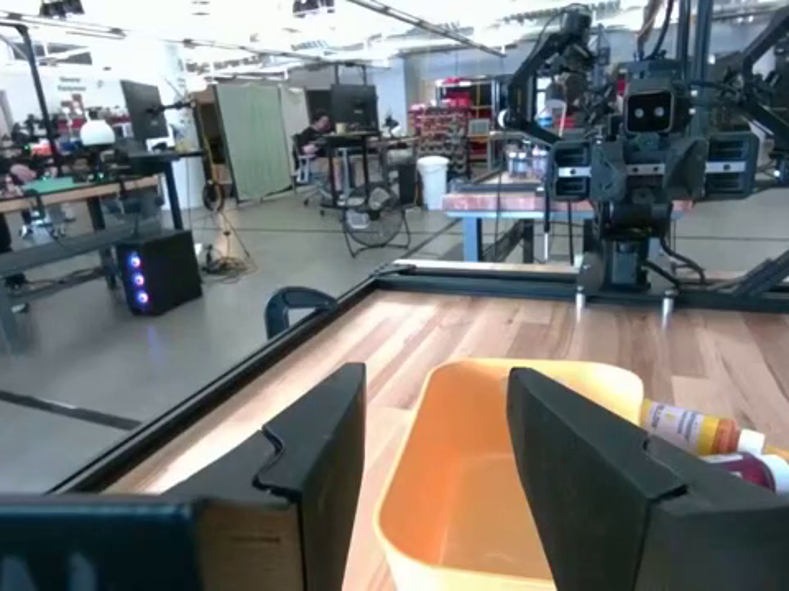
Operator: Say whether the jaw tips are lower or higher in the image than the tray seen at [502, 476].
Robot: higher
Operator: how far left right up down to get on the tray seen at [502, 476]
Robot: right 66 millimeters; down 200 millimeters
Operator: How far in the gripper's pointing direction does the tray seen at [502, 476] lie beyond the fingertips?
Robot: roughly 226 millimeters
